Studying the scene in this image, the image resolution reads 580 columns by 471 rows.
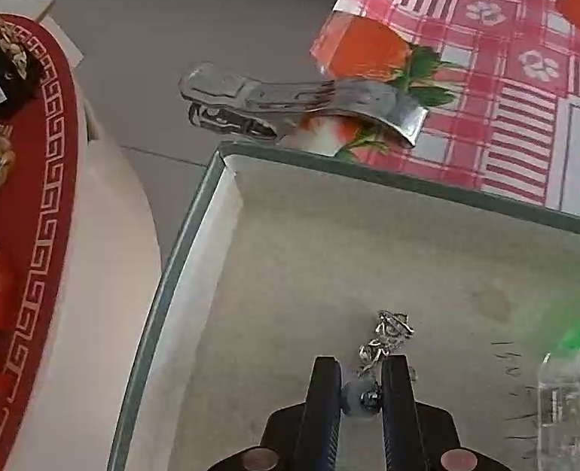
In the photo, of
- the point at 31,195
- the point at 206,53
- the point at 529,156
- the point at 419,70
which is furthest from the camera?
the point at 206,53

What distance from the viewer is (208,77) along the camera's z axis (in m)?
0.201

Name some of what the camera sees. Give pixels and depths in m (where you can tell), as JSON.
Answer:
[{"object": "shallow grey tray", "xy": [508, 263], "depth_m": 0.132}, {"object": "silver charm chain", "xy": [384, 338]}]

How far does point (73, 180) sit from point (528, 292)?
40.9 centimetres

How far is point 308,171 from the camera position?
0.128m

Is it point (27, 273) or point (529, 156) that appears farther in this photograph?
point (27, 273)

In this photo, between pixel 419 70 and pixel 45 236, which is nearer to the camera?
pixel 419 70

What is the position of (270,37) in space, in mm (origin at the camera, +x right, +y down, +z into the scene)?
(-49, -403, 890)

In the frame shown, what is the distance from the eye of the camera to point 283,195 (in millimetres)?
140

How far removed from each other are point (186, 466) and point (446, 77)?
17.6cm

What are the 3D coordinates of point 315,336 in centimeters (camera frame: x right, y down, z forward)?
(0.7, 3.0, 13.7)

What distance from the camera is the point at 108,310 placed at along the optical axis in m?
0.467

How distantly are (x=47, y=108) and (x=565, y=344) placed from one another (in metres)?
0.519

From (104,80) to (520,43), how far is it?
91.9 centimetres

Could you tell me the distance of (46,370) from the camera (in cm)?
35.5

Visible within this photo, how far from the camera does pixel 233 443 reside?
12.8cm

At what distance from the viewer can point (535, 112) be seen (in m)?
0.166

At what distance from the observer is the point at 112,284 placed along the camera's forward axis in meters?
0.476
